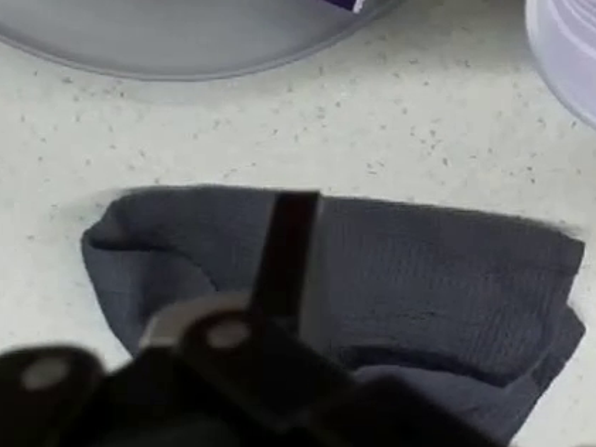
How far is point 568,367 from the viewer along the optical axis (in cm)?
51.4

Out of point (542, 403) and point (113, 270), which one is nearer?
point (113, 270)

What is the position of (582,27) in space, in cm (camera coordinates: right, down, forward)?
(9.1, -6.2, 31.9)

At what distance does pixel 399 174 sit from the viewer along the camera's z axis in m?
0.456

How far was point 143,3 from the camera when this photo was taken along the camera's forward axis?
1.357 feet

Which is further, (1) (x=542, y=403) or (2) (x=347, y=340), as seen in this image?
(1) (x=542, y=403)

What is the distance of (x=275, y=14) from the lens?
0.406 metres

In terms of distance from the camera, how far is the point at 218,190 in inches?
18.63

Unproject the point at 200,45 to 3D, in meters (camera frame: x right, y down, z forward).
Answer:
(-0.039, -0.072, 0.418)

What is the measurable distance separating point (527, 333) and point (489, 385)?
0.040 m

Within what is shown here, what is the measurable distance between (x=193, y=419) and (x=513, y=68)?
33.3 centimetres

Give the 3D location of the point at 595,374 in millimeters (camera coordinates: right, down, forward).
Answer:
(149, 75, 515)

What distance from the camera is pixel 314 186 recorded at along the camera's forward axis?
466 mm

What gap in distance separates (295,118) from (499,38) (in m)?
0.095

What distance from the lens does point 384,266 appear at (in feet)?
1.554

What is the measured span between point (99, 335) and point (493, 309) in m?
0.202

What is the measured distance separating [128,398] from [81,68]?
32.7 centimetres

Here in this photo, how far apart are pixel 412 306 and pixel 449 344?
0.078ft

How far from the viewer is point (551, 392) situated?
1.723 feet

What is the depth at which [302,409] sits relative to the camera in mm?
99
